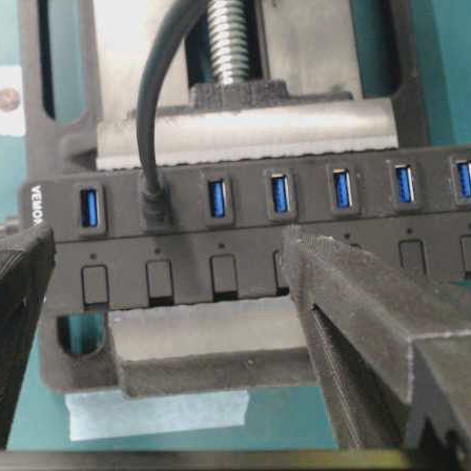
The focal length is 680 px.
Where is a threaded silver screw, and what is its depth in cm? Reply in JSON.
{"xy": [230, 58], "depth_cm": 24.1}
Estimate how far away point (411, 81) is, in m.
0.28
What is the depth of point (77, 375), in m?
0.26
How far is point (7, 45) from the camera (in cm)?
28.6
